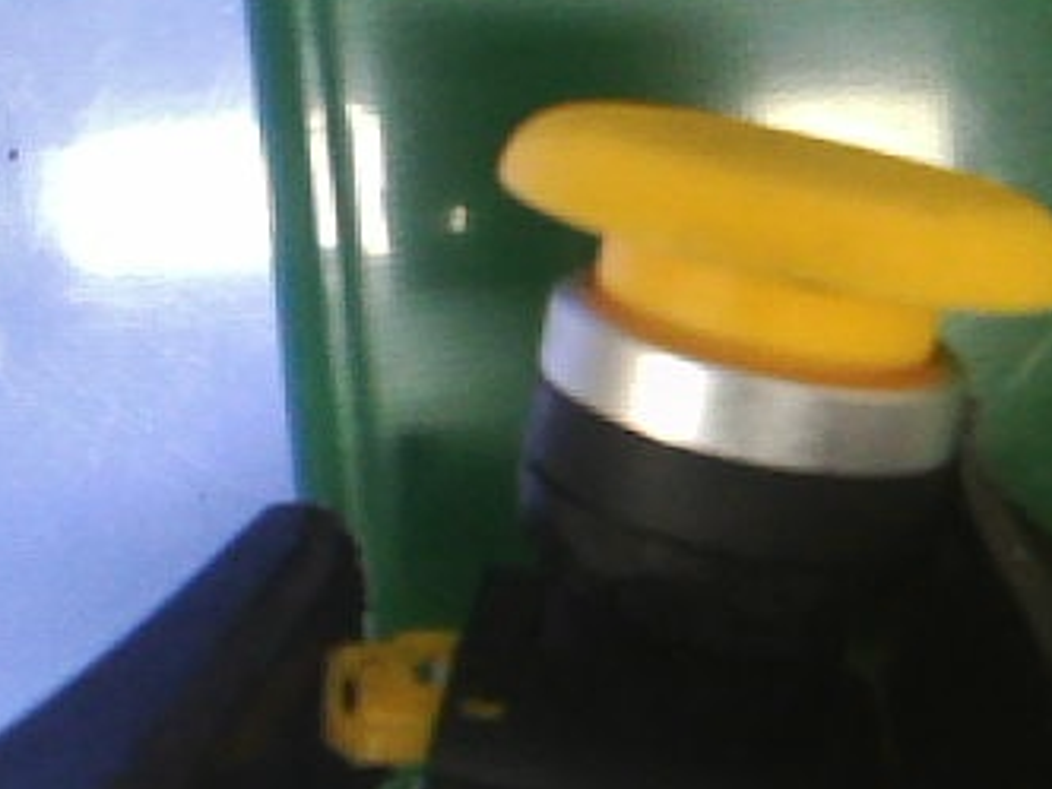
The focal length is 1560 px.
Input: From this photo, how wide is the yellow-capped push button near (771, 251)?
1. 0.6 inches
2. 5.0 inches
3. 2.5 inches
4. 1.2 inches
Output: 1
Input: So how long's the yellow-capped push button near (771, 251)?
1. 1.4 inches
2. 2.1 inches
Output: 1
